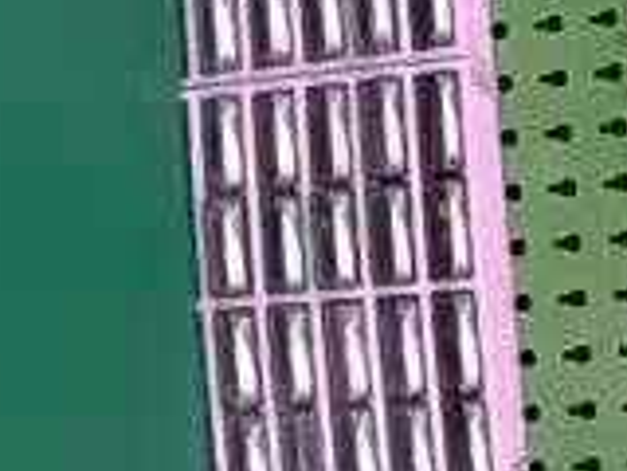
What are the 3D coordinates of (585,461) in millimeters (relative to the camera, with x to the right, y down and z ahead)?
(242, 204, 734)

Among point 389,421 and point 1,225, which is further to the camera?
point 389,421

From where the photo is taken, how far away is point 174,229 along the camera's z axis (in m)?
0.658

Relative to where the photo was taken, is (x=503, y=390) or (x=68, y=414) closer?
(x=68, y=414)

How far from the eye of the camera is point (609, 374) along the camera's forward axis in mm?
717

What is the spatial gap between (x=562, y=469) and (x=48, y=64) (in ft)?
1.698

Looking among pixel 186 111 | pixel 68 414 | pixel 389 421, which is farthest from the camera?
pixel 186 111

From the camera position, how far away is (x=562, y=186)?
2.491 feet

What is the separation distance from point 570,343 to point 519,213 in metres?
0.125

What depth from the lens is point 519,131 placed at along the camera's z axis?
2.454 ft

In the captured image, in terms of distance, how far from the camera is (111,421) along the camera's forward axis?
574mm

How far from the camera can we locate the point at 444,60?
61.3 centimetres

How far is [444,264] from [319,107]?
0.151 m

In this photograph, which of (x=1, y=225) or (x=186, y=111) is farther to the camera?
(x=186, y=111)

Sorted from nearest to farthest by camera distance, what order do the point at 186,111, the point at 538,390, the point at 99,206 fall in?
the point at 99,206 < the point at 186,111 < the point at 538,390

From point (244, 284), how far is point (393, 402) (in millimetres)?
142

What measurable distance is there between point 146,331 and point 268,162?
0.485 ft

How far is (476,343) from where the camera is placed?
1.985 ft

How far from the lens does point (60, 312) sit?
53.6 centimetres

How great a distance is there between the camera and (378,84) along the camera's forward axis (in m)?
0.631

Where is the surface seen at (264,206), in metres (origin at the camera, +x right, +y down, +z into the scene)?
(-0.033, -0.022, 0.660)

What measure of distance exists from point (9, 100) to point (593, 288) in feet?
1.558

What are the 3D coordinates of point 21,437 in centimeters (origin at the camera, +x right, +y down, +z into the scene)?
(-14.9, 10.6, 50.0)
